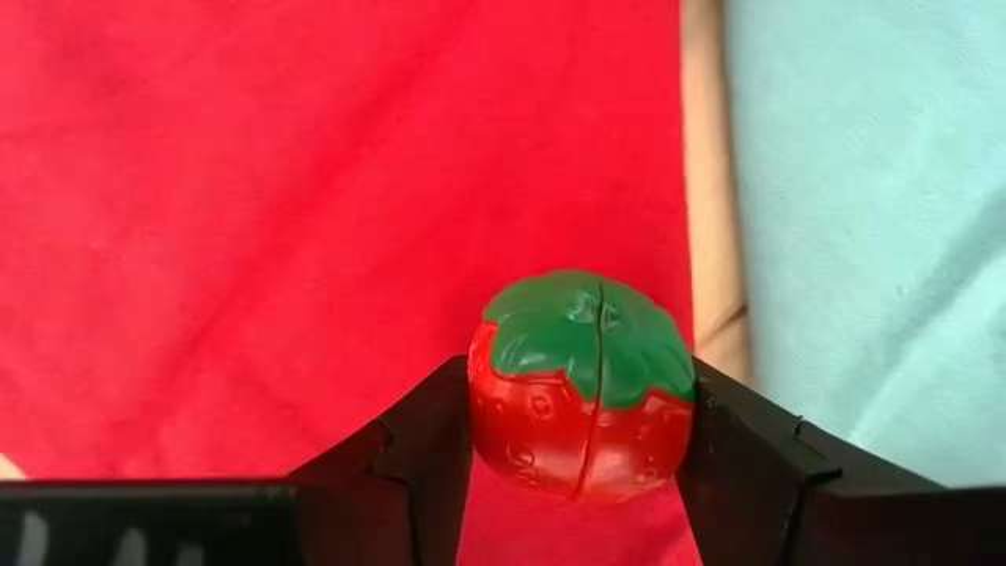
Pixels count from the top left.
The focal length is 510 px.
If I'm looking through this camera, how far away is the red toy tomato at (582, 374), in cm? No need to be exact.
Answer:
about 8 centimetres
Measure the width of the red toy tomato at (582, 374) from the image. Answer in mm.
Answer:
about 37 millimetres
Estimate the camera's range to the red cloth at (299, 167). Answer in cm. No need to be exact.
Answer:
about 12 centimetres
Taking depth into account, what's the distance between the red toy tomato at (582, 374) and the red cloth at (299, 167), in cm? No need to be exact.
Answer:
about 8 centimetres
